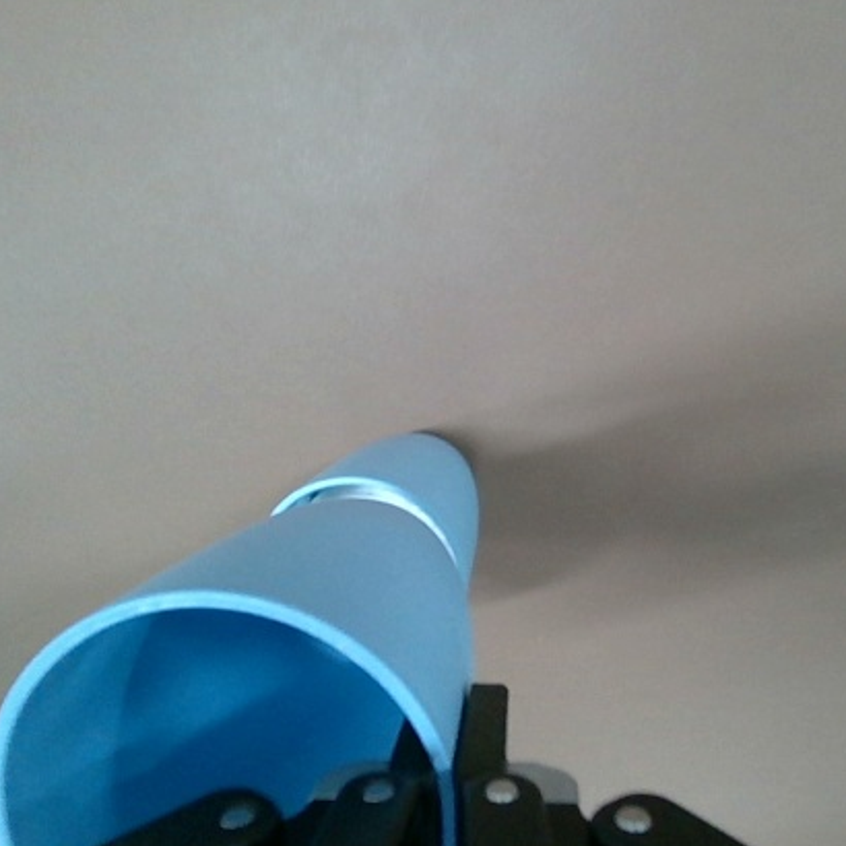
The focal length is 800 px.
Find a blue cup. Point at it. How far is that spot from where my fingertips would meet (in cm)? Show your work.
Where the fingertips would meet: at (464, 733), depth ≈ 16.4 cm
Blue cup: at (271, 665), depth ≈ 20.3 cm
Ahead = object depth - fingertip depth = 20.3 - 16.4 = 3.9 cm
Right of the fingertips ≈ -5.2 cm
Down from the fingertips ≈ -0.3 cm
Straight-line distance = sqrt(ahead^2 + right^2 + down^2) = sqrt(3.9^2 + (-5.2)^2 + (-0.3)^2) = 6.5 cm
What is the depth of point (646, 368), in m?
0.362
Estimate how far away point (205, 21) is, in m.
0.340
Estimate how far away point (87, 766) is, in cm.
14.8
